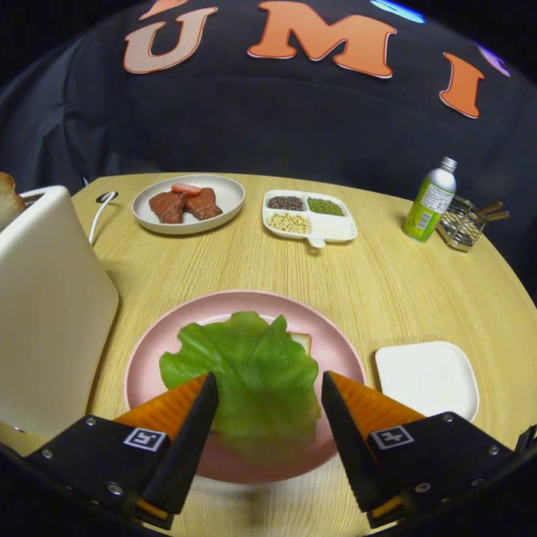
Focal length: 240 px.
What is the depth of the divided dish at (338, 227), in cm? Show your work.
Physical size: about 16.5 cm
Edges: (261, 211), (356, 227)
Size in pixels = sqrt((356 - 261)^2 + (227 - 211)^2) = 96 px
Distance = focal length * physical size / size in pixels = 240 * 16.5 / 96 = 41.2 cm
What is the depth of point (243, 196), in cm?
39.6
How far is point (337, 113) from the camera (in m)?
0.474
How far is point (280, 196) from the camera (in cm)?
45.8
